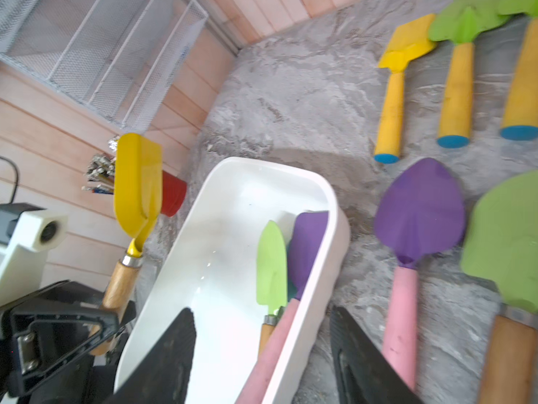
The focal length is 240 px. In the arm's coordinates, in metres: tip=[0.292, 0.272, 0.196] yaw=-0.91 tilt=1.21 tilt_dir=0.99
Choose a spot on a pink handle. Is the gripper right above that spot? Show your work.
Pink handle: pixel (399, 350)
Where the gripper would land: (396, 347)
Error right in the image ≈ 0.001 m
Error up in the image ≈ -0.002 m
Image right, in the arm's axes = (cos(yaw), sin(yaw)) = (cos(-0.91), sin(-0.91)) = (0.614, -0.790)
Image up, in the arm's axes = (-sin(yaw), cos(yaw)) = (0.790, 0.614)
Move = error right * image right + error up * image up = 0.001 * (0.614, -0.790) + (-0.002) * (0.790, 0.614) = (-0.001, -0.002) m
Goal = tip + move = (0.292, 0.272) + (-0.001, -0.002) = (0.291, 0.270) m
Distance to move = sqrt((-0.001)^2 + (-0.002)^2) = 0.002 m
Lined up (within 0.02 m)? 0.002 < 0.02, so yes
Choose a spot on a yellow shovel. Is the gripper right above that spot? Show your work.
Yellow shovel: pixel (139, 154)
Where the gripper would land: (396, 347)
Error right in the image ≈ -0.118 m
Error up in the image ≈ 0.127 m
Image right, in the arm's axes = (cos(yaw), sin(yaw)) = (cos(-0.91), sin(-0.91)) = (0.614, -0.790)
Image up, in the arm's axes = (-sin(yaw), cos(yaw)) = (0.790, 0.614)
Move = error right * image right + error up * image up = -0.118 * (0.614, -0.790) + 0.127 * (0.790, 0.614) = (0.028, 0.171) m
Goal = tip + move = (0.292, 0.272) + (0.028, 0.171) = (0.320, 0.443) m
Distance to move = sqrt(0.028^2 + 0.171^2) = 0.173 m
Lined up (within 0.02 m)? 0.173 >= 0.02, so no
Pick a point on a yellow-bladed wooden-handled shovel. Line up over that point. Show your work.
Yellow-bladed wooden-handled shovel: pixel (408, 45)
Where the gripper would land: (396, 347)
Error right in the image ≈ 0.101 m
Error up in the image ≈ 0.281 m
Image right, in the arm's axes = (cos(yaw), sin(yaw)) = (cos(-0.91), sin(-0.91)) = (0.614, -0.790)
Image up, in the arm's axes = (-sin(yaw), cos(yaw)) = (0.790, 0.614)
Move = error right * image right + error up * image up = 0.101 * (0.614, -0.790) + 0.281 * (0.790, 0.614) = (0.284, 0.093) m
Goal = tip + move = (0.292, 0.272) + (0.284, 0.093) = (0.576, 0.365) m
Distance to move = sqrt(0.284^2 + 0.093^2) = 0.299 m
Lined up already (within 0.02 m)? 0.299 >= 0.02, so no
